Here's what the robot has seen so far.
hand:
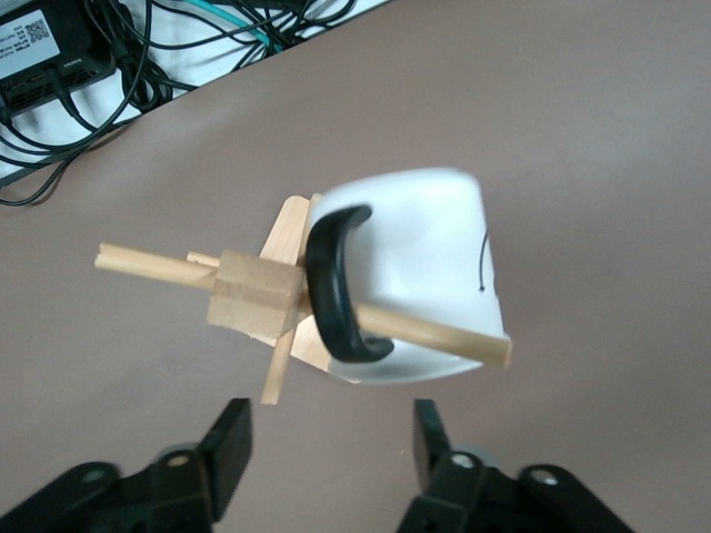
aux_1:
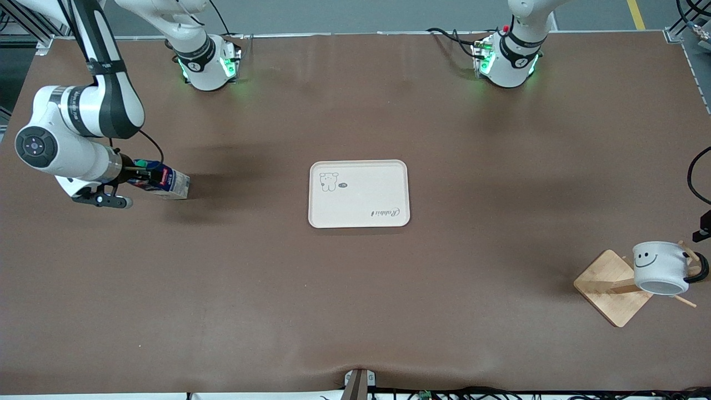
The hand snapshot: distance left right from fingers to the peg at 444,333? Right: 4.0 cm.
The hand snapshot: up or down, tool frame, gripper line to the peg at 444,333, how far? Up: 4.2 cm.
